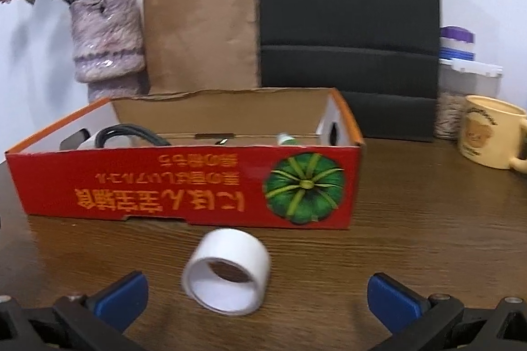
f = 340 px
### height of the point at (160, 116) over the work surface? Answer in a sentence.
Its height is 3.6cm.

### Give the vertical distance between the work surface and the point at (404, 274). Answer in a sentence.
It's 0.0cm up.

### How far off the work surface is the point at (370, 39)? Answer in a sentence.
It's 14.0cm up.

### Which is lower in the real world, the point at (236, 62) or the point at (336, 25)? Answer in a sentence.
It's the point at (236, 62).

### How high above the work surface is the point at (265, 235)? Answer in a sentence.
Its height is 0.0cm.

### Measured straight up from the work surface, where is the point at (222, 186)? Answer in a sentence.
It's 3.9cm up.

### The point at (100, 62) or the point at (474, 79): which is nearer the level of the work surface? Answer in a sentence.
The point at (474, 79) is lower.

